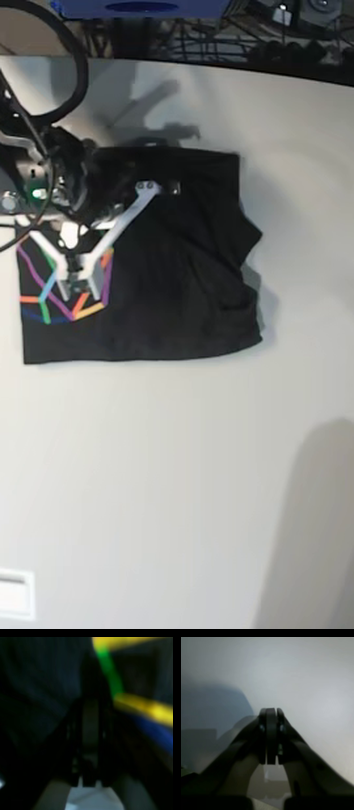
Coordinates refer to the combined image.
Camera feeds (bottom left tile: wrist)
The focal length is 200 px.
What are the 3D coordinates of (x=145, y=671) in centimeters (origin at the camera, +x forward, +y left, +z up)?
(11.4, -3.3, 2.9)

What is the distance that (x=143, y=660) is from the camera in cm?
11.3

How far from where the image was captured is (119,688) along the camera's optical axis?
0.12m

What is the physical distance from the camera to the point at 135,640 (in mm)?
110

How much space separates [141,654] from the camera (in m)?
0.11

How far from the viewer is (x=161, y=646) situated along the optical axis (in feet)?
0.35

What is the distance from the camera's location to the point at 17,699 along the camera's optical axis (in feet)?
0.48

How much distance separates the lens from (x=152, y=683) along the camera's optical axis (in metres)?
0.12

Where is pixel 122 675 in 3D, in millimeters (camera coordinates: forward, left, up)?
(119, -21, 28)

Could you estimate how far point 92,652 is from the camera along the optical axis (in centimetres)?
11.8

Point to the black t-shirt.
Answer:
[23,672]
